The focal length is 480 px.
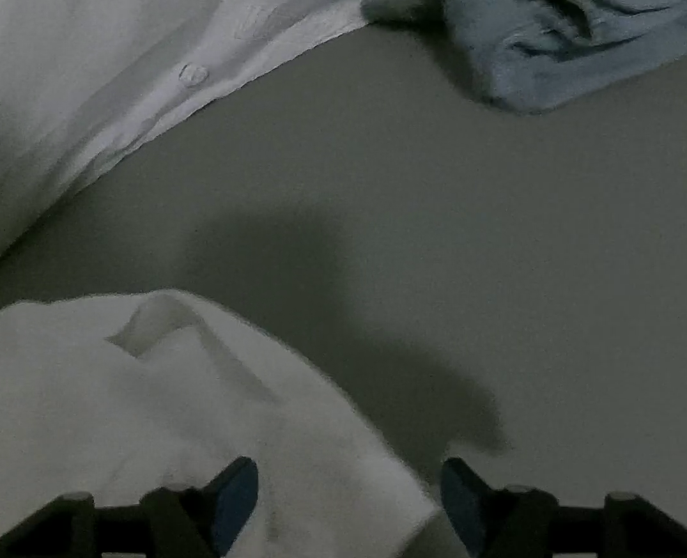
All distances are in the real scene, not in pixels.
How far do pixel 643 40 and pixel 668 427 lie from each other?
276 mm

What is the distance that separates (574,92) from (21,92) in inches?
17.89

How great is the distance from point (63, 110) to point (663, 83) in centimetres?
49.4

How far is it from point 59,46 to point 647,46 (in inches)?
18.68

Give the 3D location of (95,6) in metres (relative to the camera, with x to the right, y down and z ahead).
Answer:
(-0.219, -0.256, 0.335)

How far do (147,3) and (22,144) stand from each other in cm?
18.0

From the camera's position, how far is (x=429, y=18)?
387 mm

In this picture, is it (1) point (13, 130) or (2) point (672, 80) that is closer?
(2) point (672, 80)

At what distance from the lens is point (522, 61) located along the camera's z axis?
0.274 m

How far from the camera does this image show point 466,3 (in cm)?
32.0

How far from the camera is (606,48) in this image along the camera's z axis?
0.262 meters

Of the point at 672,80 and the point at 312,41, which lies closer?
the point at 672,80

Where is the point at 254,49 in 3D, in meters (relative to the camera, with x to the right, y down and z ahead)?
(-0.088, -0.232, 0.430)

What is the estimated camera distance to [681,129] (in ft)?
0.697

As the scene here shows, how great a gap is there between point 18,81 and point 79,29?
7.4 cm

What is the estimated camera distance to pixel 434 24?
15.19 inches

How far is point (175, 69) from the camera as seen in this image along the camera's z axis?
41.7cm

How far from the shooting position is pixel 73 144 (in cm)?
40.7

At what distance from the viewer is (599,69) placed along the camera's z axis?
0.256m

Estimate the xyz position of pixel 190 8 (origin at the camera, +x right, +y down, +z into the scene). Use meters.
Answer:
(-0.143, -0.262, 0.382)
